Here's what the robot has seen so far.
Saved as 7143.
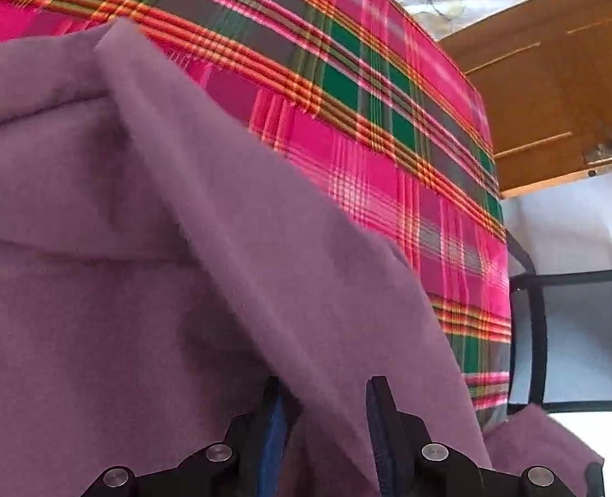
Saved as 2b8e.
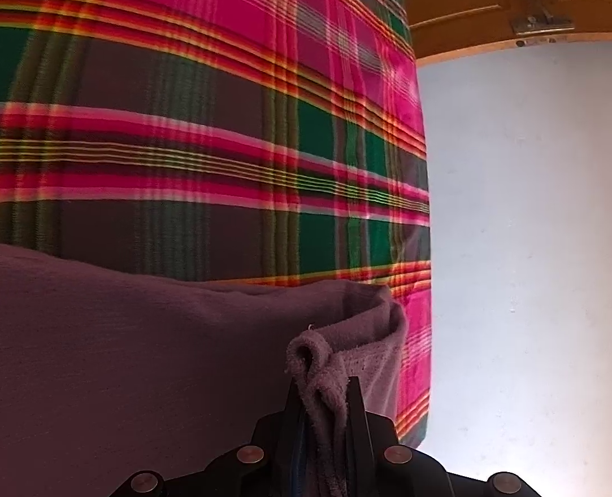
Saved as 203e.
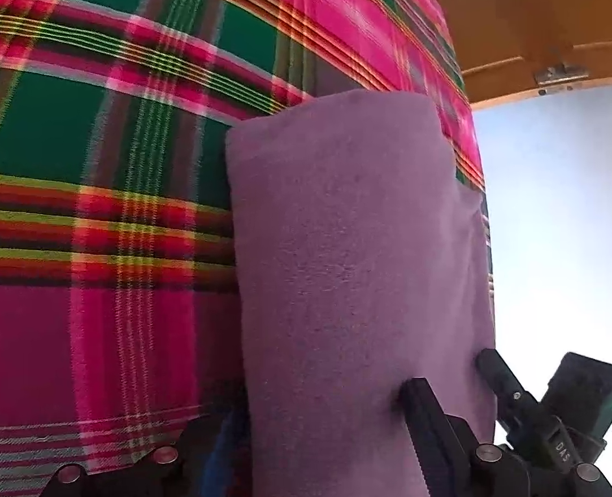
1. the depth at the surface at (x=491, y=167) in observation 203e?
About 137cm from the camera.
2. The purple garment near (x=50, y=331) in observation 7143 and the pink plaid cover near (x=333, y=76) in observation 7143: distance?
About 30cm.
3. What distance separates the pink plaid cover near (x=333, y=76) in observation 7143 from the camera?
It's roughly 30cm from the lens.
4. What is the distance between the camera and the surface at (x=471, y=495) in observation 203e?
Close to 7cm.
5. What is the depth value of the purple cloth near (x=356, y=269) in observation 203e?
15cm, roughly.
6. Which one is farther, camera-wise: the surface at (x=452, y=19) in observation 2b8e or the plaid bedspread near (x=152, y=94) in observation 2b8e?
The surface at (x=452, y=19) in observation 2b8e is farther.
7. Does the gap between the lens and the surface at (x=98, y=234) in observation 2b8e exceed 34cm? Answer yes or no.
No.
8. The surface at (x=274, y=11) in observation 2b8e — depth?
It's roughly 24cm from the lens.
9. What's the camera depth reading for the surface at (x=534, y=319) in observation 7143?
The surface at (x=534, y=319) in observation 7143 sits about 102cm away.
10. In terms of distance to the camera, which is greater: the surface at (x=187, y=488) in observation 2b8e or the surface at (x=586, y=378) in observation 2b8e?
The surface at (x=586, y=378) in observation 2b8e, by depth.
